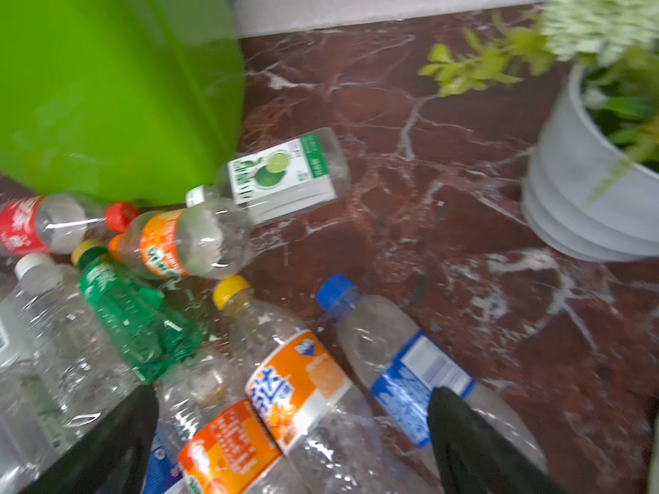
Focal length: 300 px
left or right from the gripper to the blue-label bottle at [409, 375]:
Right.
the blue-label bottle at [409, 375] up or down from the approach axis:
Down.
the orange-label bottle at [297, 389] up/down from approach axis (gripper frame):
8 centimetres down.
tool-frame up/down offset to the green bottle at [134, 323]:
8 centimetres down.
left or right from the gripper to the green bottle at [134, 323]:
Left.
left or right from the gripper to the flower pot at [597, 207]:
Right.
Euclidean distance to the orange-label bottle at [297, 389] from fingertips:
10 centimetres.
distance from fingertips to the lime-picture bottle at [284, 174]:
22 centimetres.
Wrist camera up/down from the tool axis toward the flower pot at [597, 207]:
Up.
